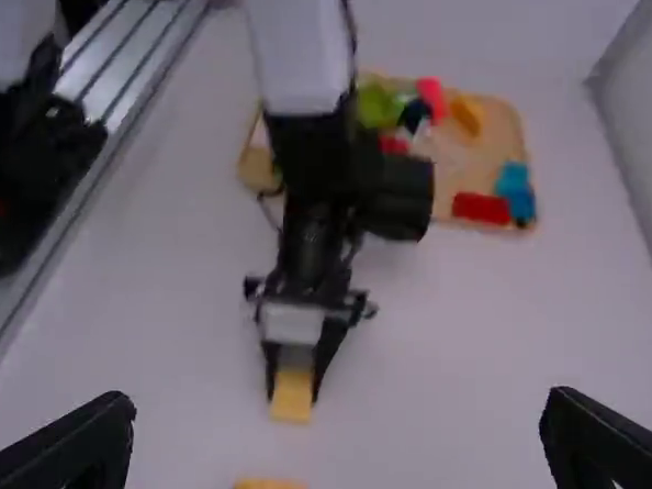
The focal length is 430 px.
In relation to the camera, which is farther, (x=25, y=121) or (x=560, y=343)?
(x=560, y=343)

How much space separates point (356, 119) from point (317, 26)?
8.0cm

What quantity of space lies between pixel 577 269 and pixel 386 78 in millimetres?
392

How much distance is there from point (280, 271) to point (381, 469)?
7.28 inches

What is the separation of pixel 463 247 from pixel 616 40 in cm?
50.3

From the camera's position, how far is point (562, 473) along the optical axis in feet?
0.276

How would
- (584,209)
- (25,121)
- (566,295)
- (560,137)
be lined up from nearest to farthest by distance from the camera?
(25,121) → (566,295) → (584,209) → (560,137)

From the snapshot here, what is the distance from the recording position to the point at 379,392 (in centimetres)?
38.9

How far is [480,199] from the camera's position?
0.517 meters

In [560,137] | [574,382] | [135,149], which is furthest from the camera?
[560,137]

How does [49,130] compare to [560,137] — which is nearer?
[49,130]

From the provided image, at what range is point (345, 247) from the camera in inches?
14.57

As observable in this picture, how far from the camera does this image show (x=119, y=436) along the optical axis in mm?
89

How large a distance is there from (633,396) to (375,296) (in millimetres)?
279

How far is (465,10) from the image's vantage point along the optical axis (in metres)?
0.697

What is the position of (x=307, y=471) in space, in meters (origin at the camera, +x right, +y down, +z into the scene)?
(-0.015, 0.185, 0.344)

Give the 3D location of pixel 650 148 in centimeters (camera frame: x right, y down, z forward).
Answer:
(46.3, -13.6, 60.0)

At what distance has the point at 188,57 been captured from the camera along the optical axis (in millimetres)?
645

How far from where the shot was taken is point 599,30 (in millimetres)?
691

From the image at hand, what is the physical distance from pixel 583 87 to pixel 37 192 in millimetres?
830

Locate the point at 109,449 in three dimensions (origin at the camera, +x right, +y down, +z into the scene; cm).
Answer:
(-4.3, 4.1, 8.5)

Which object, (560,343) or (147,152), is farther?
(147,152)

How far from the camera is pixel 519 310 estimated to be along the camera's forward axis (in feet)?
1.509
